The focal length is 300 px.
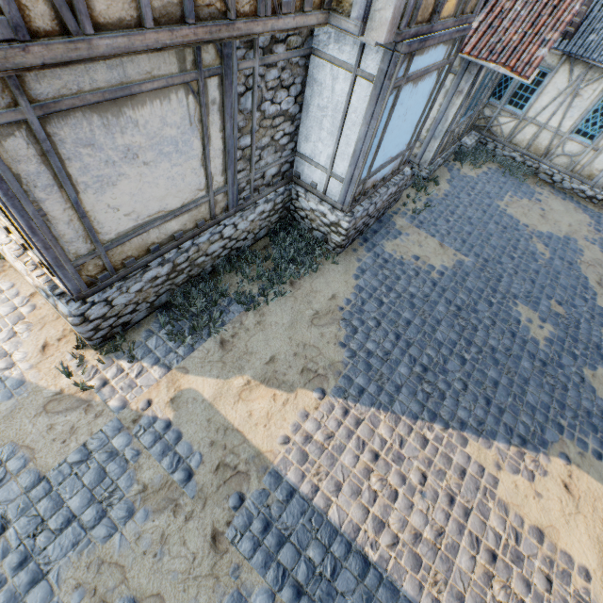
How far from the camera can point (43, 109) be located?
2838 millimetres

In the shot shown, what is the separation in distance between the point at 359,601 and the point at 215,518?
6.86ft

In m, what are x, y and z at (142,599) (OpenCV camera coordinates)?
(-1.84, 3.46, 3.50)

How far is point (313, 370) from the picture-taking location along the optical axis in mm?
5488

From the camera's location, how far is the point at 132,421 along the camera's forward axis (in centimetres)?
454

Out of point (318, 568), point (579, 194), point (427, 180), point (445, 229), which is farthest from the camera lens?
point (579, 194)

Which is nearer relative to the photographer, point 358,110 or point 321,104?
point 358,110

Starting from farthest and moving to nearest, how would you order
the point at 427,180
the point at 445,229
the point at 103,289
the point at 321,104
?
the point at 427,180 → the point at 445,229 → the point at 321,104 → the point at 103,289

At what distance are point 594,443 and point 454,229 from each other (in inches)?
227

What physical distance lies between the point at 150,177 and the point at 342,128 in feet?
11.5

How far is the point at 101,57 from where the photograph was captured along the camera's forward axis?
254 centimetres

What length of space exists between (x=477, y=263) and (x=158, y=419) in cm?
816

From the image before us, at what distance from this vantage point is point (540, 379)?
6.20m

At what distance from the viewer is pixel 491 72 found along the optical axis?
8.90 metres

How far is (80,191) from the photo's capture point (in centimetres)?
356

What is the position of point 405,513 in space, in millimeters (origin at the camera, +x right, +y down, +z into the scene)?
(1531, 3110, 4434)

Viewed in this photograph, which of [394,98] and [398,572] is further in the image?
[394,98]

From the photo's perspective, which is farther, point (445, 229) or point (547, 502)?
point (445, 229)

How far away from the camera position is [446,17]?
200 inches

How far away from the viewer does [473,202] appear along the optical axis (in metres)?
9.77

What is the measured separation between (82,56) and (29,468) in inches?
191

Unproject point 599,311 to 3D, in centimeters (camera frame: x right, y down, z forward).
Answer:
(762, 25, 771)

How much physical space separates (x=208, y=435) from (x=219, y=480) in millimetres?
640
